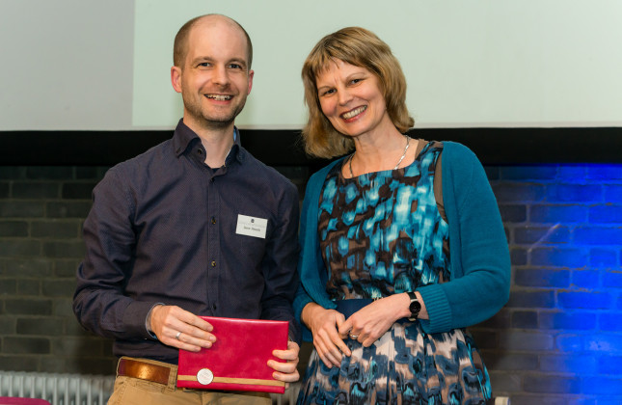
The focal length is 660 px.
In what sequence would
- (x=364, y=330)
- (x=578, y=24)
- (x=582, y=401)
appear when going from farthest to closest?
(x=582, y=401), (x=578, y=24), (x=364, y=330)

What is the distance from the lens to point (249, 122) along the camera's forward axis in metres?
3.38

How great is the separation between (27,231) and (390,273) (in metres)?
3.34

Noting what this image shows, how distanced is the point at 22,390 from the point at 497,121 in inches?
127

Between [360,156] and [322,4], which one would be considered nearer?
[360,156]

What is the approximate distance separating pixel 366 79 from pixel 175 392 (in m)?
1.00

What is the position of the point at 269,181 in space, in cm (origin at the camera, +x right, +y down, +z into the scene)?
(-13, -6, 202)

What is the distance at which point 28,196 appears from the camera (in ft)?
14.3

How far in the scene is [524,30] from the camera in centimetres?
311

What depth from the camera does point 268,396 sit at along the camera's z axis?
193 cm

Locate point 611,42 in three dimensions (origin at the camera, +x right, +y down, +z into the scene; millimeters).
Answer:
(1383, -734, 3029)

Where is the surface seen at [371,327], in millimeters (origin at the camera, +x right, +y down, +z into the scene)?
(153, 315, 1662)

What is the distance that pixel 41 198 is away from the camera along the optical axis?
14.3 feet

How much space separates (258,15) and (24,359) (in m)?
2.74

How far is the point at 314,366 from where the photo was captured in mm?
1812

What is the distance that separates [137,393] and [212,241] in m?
0.44

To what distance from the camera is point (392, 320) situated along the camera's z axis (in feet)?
5.44

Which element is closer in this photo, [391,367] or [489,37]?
[391,367]

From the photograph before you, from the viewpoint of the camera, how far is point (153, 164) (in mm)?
1890

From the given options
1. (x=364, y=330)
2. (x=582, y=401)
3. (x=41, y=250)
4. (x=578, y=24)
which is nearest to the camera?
(x=364, y=330)

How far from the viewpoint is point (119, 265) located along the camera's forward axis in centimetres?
179

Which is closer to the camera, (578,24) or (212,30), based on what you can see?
(212,30)

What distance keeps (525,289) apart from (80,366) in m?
2.81
